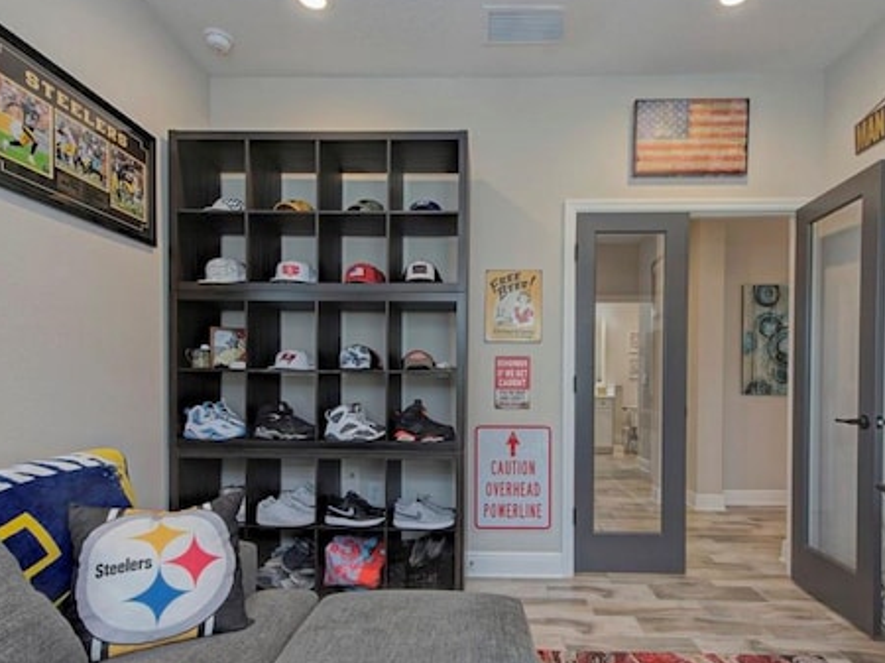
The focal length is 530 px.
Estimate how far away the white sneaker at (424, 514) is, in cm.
264.6
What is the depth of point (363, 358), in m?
2.64
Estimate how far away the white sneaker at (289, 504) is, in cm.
262.7
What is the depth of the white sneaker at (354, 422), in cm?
260.9
